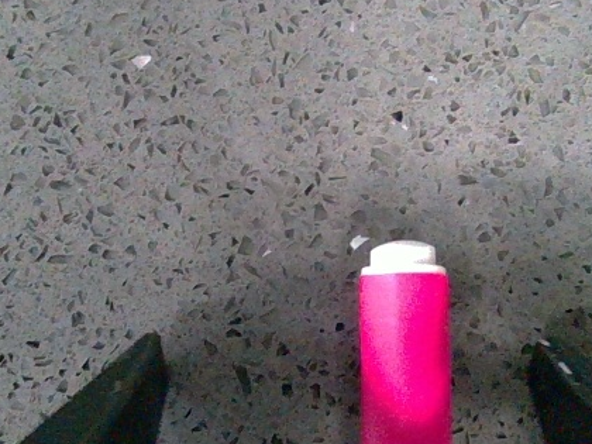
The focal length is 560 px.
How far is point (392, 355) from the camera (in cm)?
9.1
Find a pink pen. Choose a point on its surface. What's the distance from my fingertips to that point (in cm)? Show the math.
Where the fingertips would meet: at (336, 355), depth ≈ 10.0 cm
Pink pen: at (406, 346), depth ≈ 9.0 cm
Ahead = object depth - fingertip depth = 9.0 - 10.0 = -1.0 cm
Right of the fingertips ≈ 1.1 cm
Down from the fingertips ≈ -0.4 cm
Total distance = sqrt(ahead^2 + right^2 + down^2) = sqrt((-1.0)^2 + 1.1^2 + (-0.4)^2) = 1.5 cm
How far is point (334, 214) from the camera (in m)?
0.11
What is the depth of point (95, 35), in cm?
11.6
